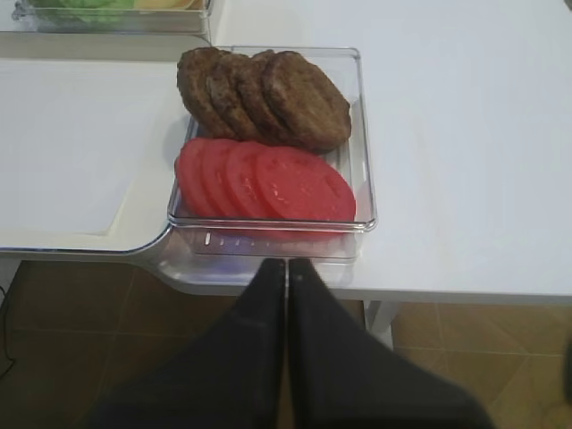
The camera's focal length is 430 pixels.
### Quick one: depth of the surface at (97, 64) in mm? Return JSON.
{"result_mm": 448}

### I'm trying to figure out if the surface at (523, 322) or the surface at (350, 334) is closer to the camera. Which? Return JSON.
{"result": "surface at (350, 334)"}

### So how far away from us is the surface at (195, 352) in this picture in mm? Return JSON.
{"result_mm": 69}

